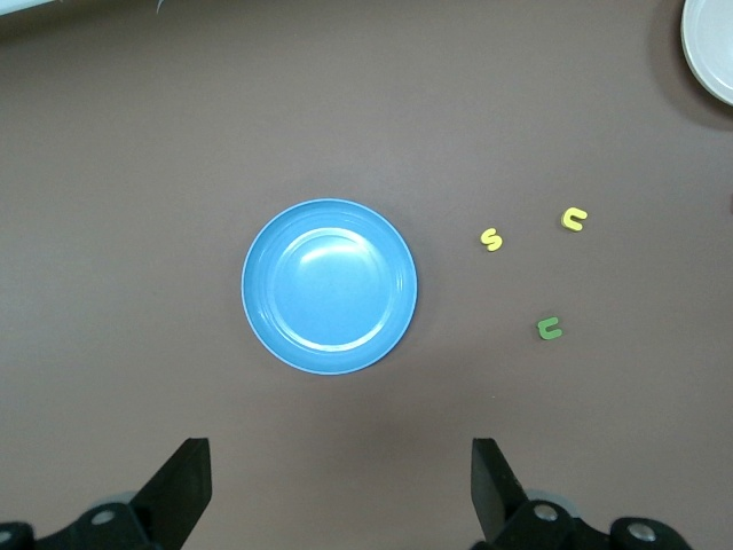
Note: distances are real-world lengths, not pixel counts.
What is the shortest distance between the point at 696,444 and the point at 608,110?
1.303 feet

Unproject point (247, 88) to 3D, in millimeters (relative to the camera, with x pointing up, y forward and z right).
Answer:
(224, 518, -143)

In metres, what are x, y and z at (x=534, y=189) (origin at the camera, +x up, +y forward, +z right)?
(0.103, 0.508, 0.188)

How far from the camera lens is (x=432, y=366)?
520 mm

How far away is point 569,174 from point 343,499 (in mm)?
464

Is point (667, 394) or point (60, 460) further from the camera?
point (60, 460)

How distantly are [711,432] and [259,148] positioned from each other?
0.620 metres

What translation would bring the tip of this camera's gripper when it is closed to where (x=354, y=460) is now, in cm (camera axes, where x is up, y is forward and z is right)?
(-15.2, 36.3, -0.8)

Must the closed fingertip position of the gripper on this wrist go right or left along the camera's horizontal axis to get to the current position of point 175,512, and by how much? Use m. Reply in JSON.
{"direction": "left", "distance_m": 0.044}

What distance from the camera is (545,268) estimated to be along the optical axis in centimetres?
51.0

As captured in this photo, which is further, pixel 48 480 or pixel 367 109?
pixel 48 480

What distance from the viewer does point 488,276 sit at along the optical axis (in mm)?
513

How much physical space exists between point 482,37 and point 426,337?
0.351 m

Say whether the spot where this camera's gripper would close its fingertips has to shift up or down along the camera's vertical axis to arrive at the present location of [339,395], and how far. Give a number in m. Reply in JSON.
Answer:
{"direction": "down", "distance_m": 0.075}

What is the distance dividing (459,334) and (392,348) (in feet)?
0.264

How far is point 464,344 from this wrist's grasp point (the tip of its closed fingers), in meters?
0.373

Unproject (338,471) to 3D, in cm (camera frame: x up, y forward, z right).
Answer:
(-22.9, 52.9, -3.8)

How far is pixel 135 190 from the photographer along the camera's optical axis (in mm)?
528

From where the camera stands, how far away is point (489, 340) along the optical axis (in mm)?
516

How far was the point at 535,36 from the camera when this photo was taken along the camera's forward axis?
0.501m

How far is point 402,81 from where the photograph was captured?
51.0 cm

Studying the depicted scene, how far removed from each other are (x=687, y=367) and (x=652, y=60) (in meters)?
0.352

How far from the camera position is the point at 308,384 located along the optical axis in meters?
0.527

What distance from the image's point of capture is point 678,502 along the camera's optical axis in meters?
0.512
